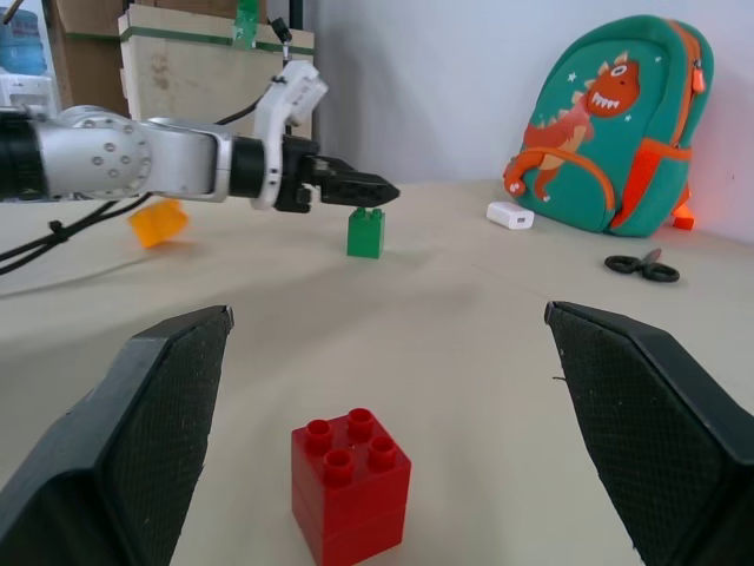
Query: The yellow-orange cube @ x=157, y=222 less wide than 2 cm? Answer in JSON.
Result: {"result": false}
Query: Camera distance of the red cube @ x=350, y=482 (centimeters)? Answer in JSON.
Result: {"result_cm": 14.5}
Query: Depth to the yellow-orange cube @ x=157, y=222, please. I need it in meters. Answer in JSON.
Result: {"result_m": 0.422}
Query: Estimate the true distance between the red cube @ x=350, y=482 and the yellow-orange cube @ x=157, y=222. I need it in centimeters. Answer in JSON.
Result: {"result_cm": 35.6}
